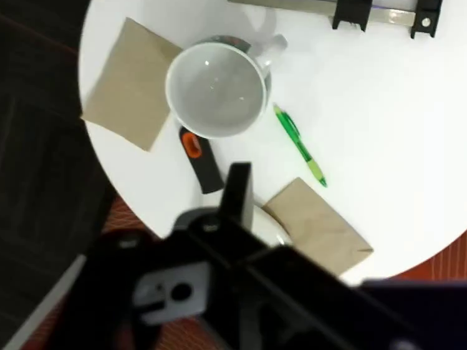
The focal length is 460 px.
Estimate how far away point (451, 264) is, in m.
0.992
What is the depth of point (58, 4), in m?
1.297
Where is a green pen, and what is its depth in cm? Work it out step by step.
Location: (299, 144)
Edges: (276, 104), (326, 185)
Size in pixels = sqrt((326 - 276)**2 + (185 - 104)**2) = 95 px
Physical size ~ 14.1 cm
Distance = focal length * physical size / size in pixels = 460 * 14.1 / 95 = 68.3 cm
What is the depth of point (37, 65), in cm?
137.8
